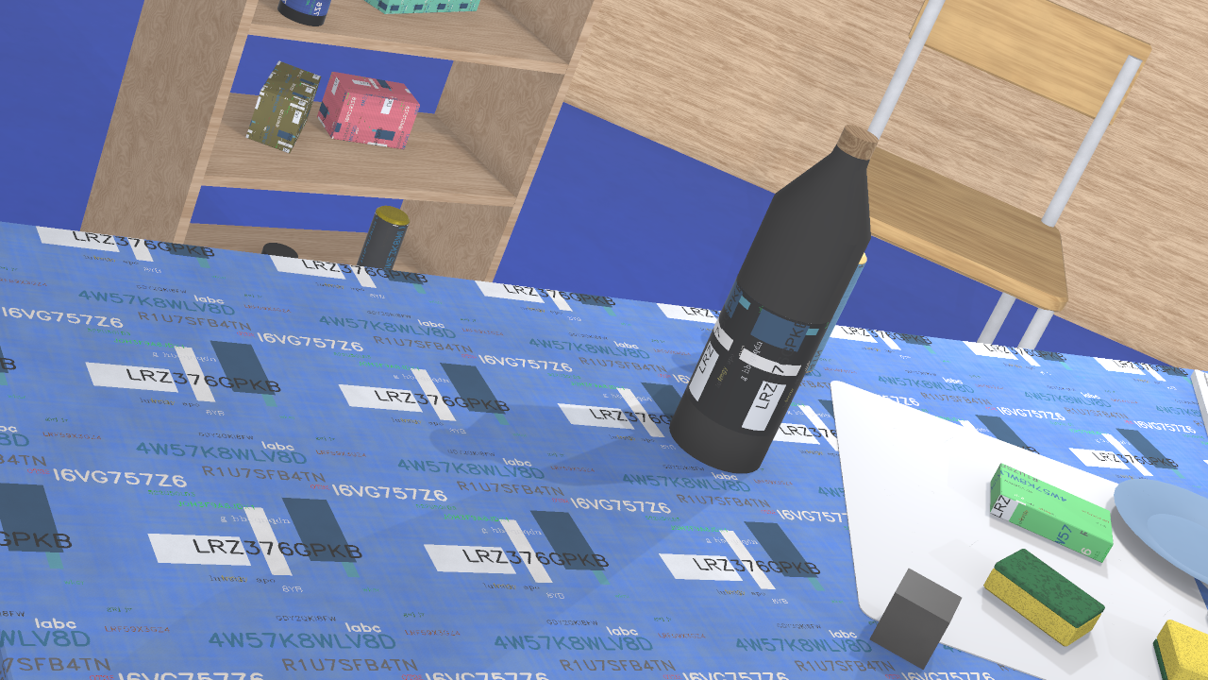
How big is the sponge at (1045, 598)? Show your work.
True span ≈ 9.5 cm
Opposite edges: (996, 563), (1090, 630)
Apparent span = √((1090 − 996)² + (630 − 563)²) = 115 px
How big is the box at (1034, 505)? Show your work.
True span ≈ 12.0 cm
Opposite edges: (991, 486), (1112, 539)
Apparent span = √((1112 − 991)² + (539 − 486)²) = 132 px
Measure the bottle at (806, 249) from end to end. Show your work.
True span ≈ 31.8 cm
Opposite edges: (703, 463), (864, 130)
Apparent span = √((864 − 703)² + (463 − 130)²) = 370 px
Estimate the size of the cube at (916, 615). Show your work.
True span ≈ 6.3 cm
Opposite edges: (896, 653), (935, 583)
Apparent span = √((935 − 896)² + (653 − 583)²) = 80 px
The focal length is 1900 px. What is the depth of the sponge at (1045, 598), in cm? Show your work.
Depth = focal length × true span ÷ apparent span = 1900 × 9.5 ÷ 115 = 157.0 cm
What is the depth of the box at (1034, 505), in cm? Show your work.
Depth = focal length × true span ÷ apparent span = 1900 × 12.0 ÷ 132 = 172.7 cm
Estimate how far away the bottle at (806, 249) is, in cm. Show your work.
Depth = focal length × true span ÷ apparent span = 1900 × 31.8 ÷ 370 = 163.3 cm
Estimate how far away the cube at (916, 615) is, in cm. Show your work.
Depth = focal length × true span ÷ apparent span = 1900 × 6.3 ÷ 80 = 149.6 cm
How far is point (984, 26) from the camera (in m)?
3.566
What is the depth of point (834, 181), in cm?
153.9
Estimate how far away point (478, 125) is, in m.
2.903
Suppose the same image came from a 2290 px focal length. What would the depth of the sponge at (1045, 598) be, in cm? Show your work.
Depth = focal length × true span ÷ apparent span = 2290 × 9.5 ÷ 115 = 189.2 cm
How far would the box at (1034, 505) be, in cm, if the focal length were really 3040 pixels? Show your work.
Depth = focal length × true span ÷ apparent span = 3040 × 12.0 ÷ 132 = 276.4 cm
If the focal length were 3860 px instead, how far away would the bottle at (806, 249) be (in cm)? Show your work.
Depth = focal length × true span ÷ apparent span = 3860 × 31.8 ÷ 370 = 331.8 cm
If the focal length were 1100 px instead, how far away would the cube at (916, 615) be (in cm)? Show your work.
Depth = focal length × true span ÷ apparent span = 1100 × 6.3 ÷ 80 = 86.6 cm
